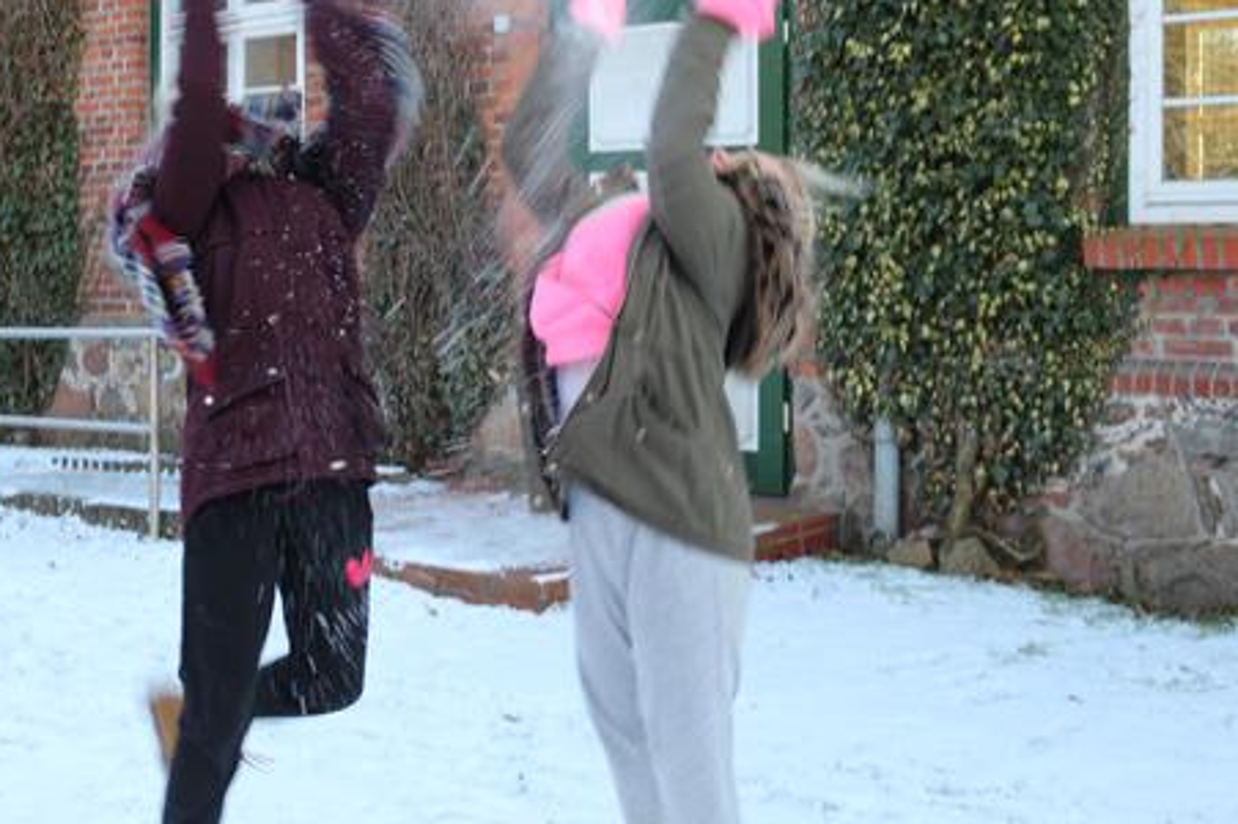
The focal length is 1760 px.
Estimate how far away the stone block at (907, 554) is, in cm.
666.8
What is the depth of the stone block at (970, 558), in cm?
654.7
